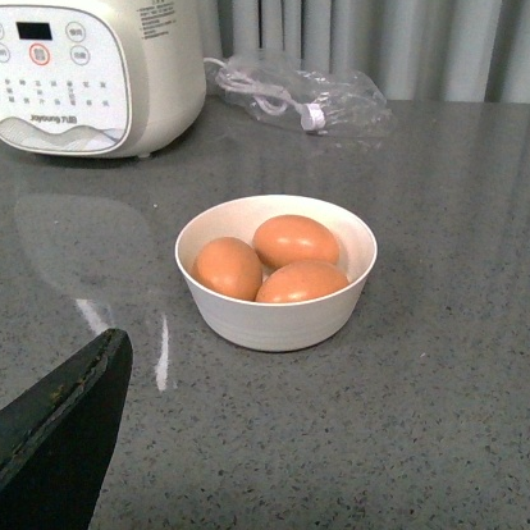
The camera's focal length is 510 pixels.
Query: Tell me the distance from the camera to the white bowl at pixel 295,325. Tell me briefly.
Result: The white bowl at pixel 295,325 sits about 27.0 cm away.
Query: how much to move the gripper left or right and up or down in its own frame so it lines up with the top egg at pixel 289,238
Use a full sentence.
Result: It's 0.6 cm left and 9.8 cm down in the gripper's frame.
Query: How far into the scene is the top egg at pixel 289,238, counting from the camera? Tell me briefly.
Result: 32.5 cm.
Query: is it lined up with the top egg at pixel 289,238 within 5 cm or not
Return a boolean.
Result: false
